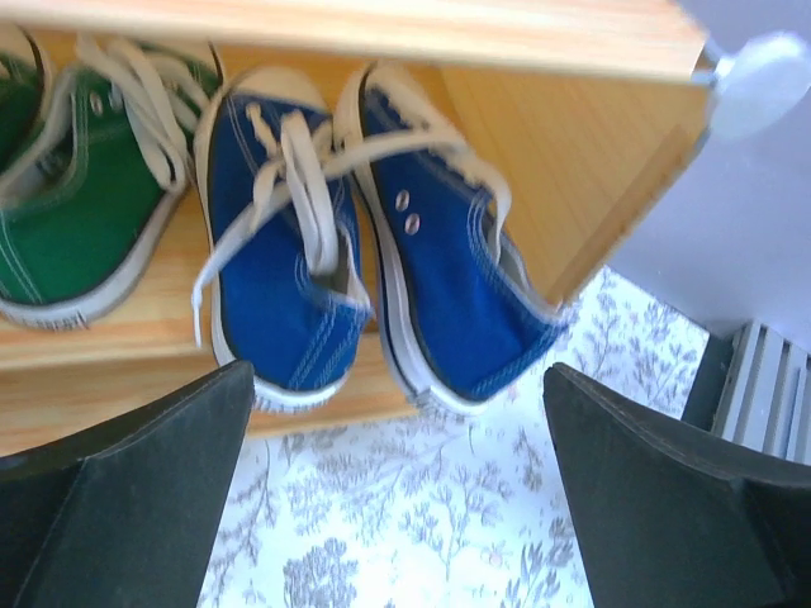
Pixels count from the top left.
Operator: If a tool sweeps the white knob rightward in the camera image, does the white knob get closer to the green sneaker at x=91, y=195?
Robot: no
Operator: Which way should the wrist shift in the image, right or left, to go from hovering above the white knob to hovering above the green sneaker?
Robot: left
